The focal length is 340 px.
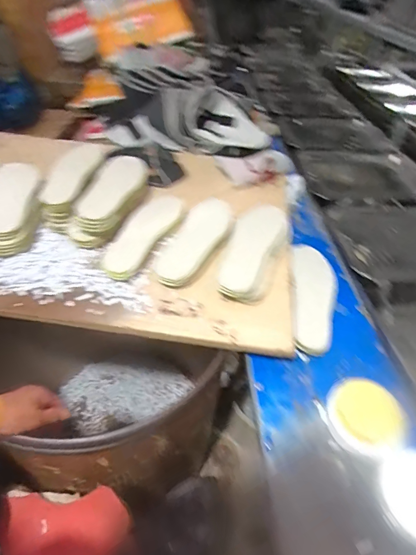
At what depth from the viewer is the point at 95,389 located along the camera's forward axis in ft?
3.613

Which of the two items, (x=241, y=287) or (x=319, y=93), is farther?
(x=319, y=93)

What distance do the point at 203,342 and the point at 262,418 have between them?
14.2 centimetres

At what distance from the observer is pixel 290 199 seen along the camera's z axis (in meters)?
0.929

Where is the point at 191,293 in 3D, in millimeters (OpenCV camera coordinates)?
(-28, 28, 592)

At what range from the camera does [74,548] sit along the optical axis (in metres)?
0.455

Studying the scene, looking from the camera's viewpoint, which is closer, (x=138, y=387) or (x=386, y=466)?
(x=386, y=466)

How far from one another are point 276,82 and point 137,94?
2.505 ft

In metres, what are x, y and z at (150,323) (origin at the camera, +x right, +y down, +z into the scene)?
(-0.094, 0.075, 0.549)

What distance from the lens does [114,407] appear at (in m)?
1.074

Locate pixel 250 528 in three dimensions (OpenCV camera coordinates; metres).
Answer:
(0.107, 0.635, 0.851)

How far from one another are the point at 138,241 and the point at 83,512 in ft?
1.445

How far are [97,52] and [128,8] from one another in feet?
0.623

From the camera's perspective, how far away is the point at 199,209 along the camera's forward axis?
2.335 feet

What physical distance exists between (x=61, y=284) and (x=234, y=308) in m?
0.312

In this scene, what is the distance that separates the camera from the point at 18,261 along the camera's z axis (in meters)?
0.623

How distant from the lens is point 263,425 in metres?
0.486

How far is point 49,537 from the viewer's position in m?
0.458

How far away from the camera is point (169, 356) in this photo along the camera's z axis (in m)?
1.155

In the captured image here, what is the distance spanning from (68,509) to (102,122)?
987mm

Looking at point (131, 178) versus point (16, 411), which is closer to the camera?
point (16, 411)

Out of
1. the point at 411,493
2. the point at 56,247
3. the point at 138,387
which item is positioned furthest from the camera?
the point at 138,387

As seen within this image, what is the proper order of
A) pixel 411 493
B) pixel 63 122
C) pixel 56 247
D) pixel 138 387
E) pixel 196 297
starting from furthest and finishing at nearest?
pixel 63 122 → pixel 138 387 → pixel 56 247 → pixel 196 297 → pixel 411 493
